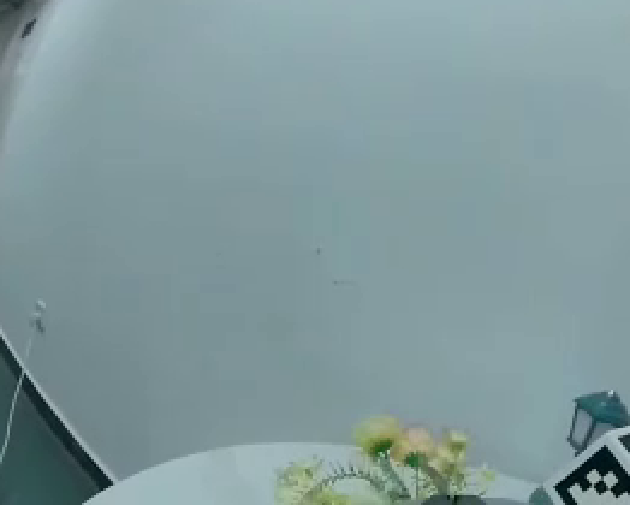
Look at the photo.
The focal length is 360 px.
Depth estimate for the surface at (183, 18), please.
1. 176.8 cm
2. 104.4 cm
-> 2
Identify whichever of the surface at (193, 92) and the surface at (595, 18) lies farther from the camera.
1. the surface at (193, 92)
2. the surface at (595, 18)
-> 1
More than 90 cm between the camera and the surface at (611, 6)?
1. No
2. Yes
-> 1
need distance the surface at (234, 150) to the surface at (193, 92)
1. 43.6 cm
2. 25.8 cm
-> 2
